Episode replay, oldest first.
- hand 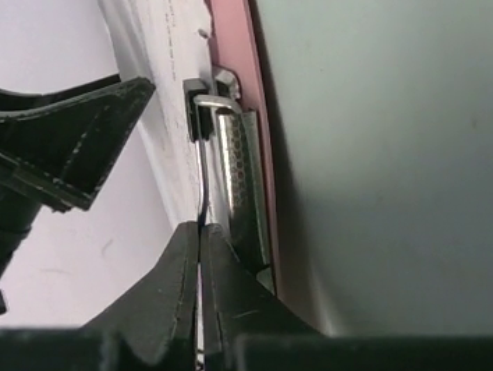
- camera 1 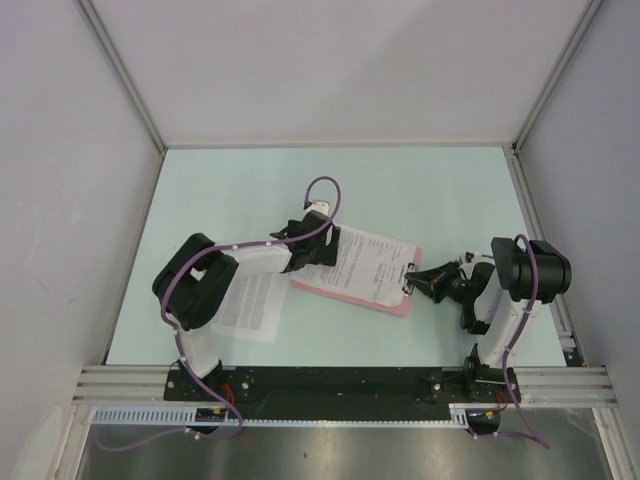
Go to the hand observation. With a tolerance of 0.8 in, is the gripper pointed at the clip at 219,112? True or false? false
